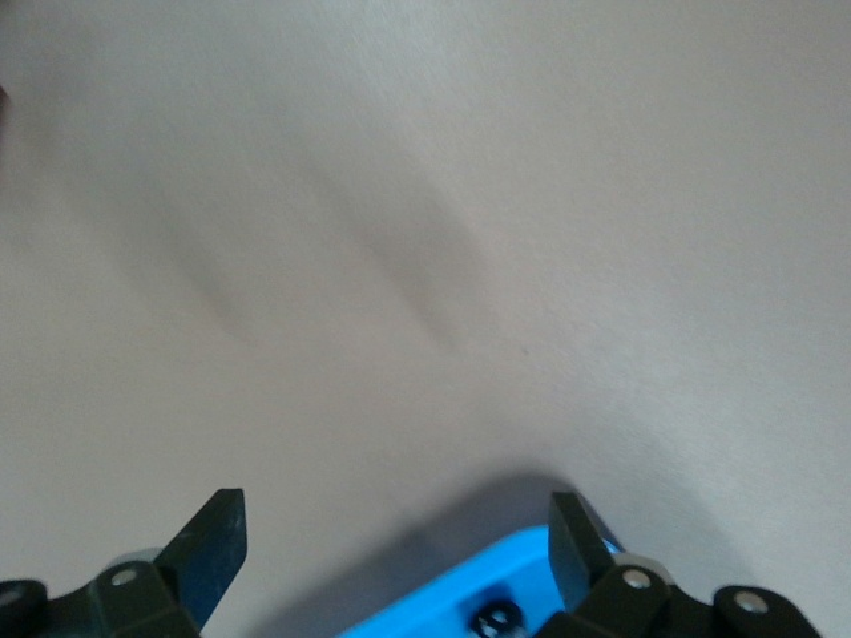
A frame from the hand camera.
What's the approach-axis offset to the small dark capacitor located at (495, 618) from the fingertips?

86 millimetres ahead.

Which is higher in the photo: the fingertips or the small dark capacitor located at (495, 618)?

In the photo, the fingertips appear higher than the small dark capacitor located at (495, 618).

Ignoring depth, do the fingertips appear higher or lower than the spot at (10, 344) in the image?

The fingertips are lower in the image.

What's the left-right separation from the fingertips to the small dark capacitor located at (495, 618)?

Should be 43 millimetres to the right.

